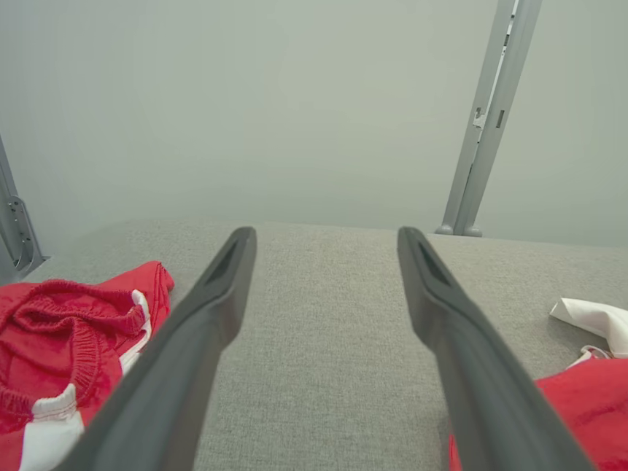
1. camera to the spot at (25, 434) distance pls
About 20.1 cm.
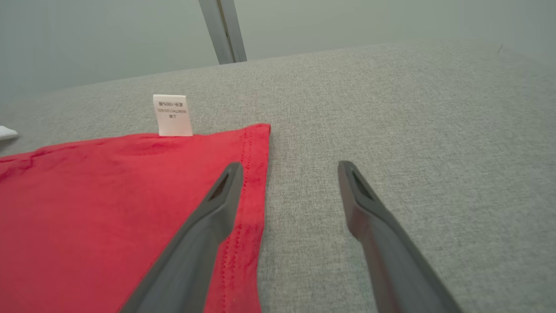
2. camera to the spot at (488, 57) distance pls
About 26.1 cm.
